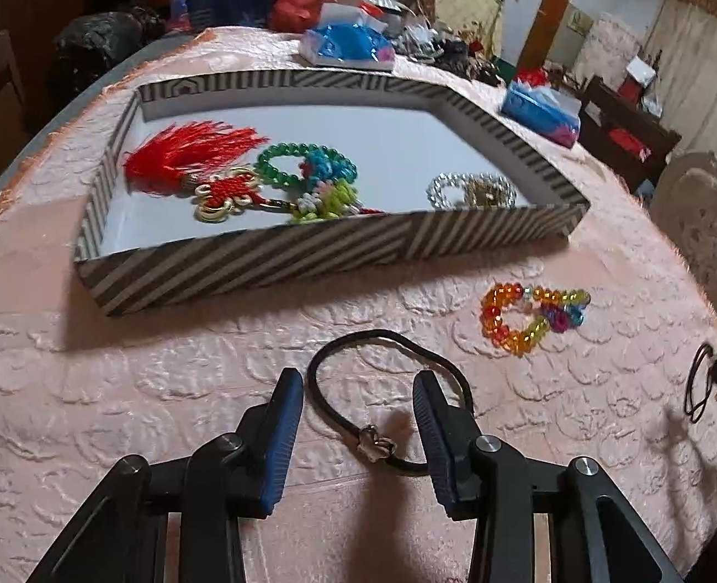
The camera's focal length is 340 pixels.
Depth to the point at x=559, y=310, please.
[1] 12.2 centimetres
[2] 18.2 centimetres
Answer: 2
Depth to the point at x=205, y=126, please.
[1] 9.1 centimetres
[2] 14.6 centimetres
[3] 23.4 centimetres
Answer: 3
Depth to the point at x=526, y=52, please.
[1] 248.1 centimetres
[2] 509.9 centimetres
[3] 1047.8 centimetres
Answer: 1
